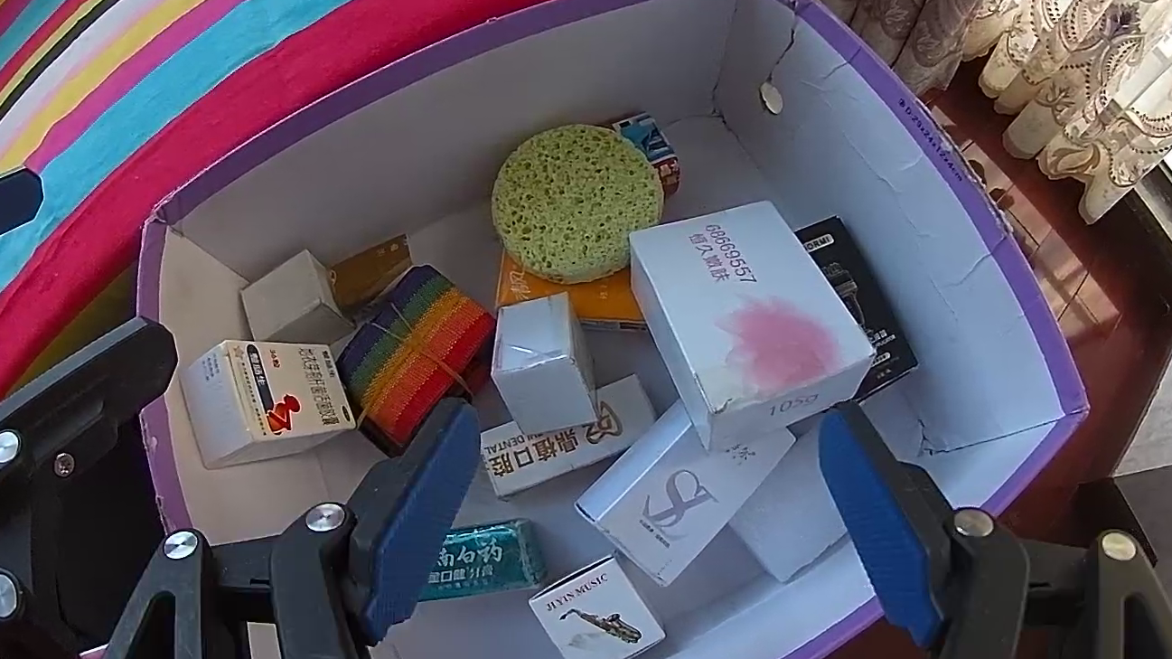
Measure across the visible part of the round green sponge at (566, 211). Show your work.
Real span ≈ 8.1 cm
Edges: (525, 267), (622, 137)
Span in pixels = √((622 − 525)² + (267 − 137)²) = 162 px
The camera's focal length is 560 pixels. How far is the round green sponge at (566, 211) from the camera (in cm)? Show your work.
Depth = focal length × real span ÷ span in pixels = 560 × 8.1 ÷ 162 = 28.0 cm
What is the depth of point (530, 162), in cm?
26.6
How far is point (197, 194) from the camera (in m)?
0.189
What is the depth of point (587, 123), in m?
0.288
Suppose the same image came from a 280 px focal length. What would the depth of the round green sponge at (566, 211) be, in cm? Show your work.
Depth = focal length × real span ÷ span in pixels = 280 × 8.1 ÷ 162 = 14.0 cm
